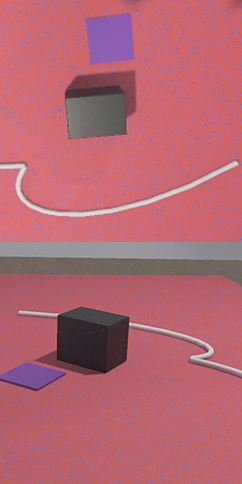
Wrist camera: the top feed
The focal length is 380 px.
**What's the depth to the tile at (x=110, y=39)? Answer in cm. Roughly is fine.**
approx. 46 cm

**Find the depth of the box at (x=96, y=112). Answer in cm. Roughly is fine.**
approx. 42 cm

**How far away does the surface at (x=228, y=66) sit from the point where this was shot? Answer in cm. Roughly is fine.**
approx. 49 cm

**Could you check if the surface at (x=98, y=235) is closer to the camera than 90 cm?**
yes

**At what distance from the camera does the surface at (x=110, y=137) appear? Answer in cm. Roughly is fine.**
approx. 49 cm

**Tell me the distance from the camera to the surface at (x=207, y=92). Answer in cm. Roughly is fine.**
approx. 49 cm

